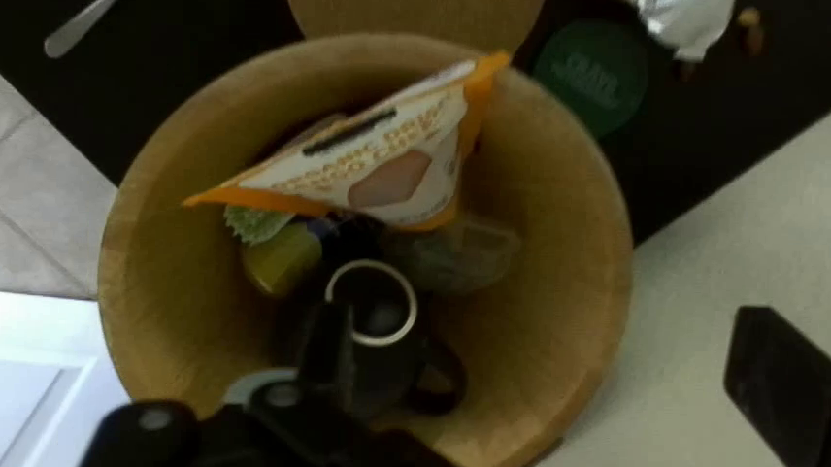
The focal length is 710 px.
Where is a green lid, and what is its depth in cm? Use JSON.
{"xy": [591, 69], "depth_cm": 52.9}
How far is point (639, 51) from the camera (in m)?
0.526
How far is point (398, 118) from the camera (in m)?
0.341
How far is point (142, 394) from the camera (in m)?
0.421
